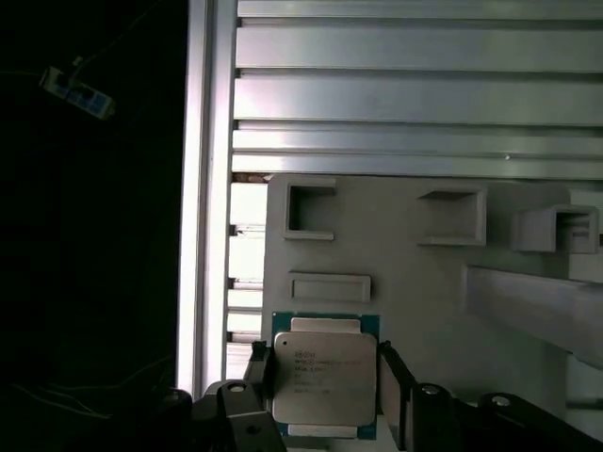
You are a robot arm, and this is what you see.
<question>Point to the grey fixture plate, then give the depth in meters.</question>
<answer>405,283, 0.267 metres</answer>
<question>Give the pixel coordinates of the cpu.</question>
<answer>325,378</answer>
